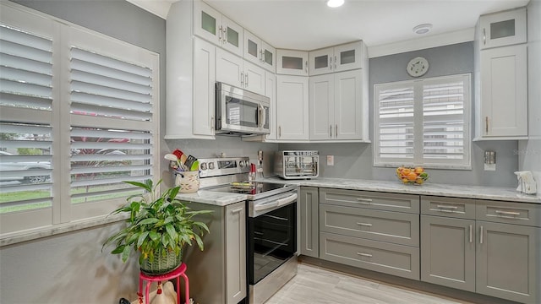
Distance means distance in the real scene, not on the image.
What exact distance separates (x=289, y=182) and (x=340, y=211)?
0.62 meters

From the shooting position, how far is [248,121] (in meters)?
2.72

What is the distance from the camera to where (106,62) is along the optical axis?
189 cm

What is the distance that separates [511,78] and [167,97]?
3.01 meters

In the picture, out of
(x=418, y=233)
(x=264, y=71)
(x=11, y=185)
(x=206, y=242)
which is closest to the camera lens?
(x=11, y=185)

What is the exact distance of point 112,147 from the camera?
6.26ft

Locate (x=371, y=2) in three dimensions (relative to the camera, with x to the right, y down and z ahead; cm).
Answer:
(86, -127, 227)

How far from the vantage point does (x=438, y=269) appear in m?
2.38

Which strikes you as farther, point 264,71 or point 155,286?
point 264,71

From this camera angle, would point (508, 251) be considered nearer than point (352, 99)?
Yes

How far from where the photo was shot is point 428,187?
8.48 ft

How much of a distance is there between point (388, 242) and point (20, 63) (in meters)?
3.08

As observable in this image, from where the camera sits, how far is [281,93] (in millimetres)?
3287

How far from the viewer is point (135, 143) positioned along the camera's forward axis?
2.07 meters

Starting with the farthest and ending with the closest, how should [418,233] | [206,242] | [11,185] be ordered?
[418,233], [206,242], [11,185]

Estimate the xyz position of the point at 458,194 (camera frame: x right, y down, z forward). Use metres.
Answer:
(1.60, 0.36, 2.27)

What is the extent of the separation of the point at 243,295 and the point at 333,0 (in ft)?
8.19

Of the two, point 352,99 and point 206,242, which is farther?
point 352,99

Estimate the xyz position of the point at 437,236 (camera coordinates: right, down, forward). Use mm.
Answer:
(1488, 757, 2385)

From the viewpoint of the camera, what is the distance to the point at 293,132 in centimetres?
333

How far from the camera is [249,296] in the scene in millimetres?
2154

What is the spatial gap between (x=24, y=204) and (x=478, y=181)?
3724 millimetres

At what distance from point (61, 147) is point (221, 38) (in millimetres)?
1543
